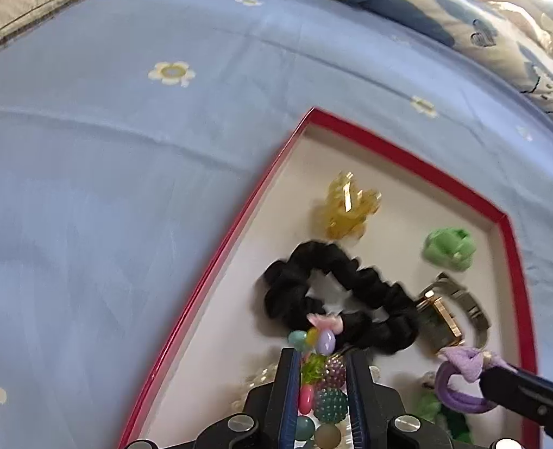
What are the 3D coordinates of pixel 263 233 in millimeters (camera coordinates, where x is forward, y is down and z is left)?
(203, 5, 8)

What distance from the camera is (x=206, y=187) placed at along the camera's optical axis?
0.708 ft

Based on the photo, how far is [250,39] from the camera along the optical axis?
1.255ft

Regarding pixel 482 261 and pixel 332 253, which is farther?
pixel 482 261

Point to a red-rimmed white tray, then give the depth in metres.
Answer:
(510, 238), 0.249 metres

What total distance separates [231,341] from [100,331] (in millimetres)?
65

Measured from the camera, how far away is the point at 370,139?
0.915ft

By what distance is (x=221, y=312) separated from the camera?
16.2cm

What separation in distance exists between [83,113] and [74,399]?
214 mm

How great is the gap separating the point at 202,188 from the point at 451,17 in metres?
0.795

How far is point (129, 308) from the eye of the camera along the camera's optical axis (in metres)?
0.151

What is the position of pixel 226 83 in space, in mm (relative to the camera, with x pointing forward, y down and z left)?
(304, -137, 51)

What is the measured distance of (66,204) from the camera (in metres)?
0.177

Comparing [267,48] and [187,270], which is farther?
[267,48]

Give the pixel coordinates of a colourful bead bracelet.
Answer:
(321, 390)

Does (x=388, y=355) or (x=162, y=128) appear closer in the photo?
(x=388, y=355)

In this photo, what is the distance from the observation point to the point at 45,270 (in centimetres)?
14.8

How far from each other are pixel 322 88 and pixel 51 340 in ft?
1.105

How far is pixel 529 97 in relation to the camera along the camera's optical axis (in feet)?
2.264
